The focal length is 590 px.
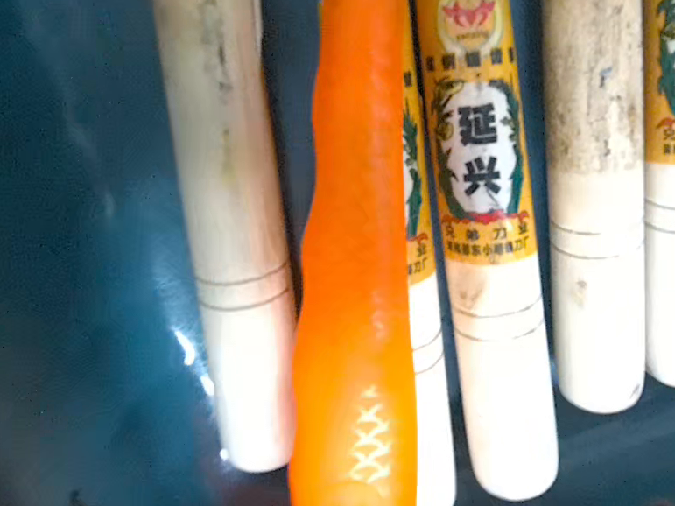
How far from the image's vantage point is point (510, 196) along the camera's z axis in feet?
0.44

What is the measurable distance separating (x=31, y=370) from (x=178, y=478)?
0.184 feet

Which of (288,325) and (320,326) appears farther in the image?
(288,325)

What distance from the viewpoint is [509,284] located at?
0.14 meters

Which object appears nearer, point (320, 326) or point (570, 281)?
point (320, 326)

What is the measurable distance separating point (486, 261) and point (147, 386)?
3.63 inches

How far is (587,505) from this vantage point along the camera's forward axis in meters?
0.17

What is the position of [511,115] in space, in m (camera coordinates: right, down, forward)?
(0.040, -0.029, 0.130)

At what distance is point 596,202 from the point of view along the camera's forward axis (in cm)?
13.9

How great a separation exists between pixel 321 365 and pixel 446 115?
0.06m

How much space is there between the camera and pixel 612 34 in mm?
125

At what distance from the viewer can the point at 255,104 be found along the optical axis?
13.3 centimetres

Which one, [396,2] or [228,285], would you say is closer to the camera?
[396,2]

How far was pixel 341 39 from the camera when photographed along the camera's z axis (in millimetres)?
115

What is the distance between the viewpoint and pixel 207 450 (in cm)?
17.3

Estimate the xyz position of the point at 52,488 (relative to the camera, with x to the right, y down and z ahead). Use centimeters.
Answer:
(-5.6, 4.3, 12.6)

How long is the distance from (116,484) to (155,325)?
0.04m

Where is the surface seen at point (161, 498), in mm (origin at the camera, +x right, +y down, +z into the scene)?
(-44, 58, 159)

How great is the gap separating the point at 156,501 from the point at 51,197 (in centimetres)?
7.5

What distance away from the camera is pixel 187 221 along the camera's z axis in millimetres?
140

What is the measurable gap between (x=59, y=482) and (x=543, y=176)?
0.427 feet
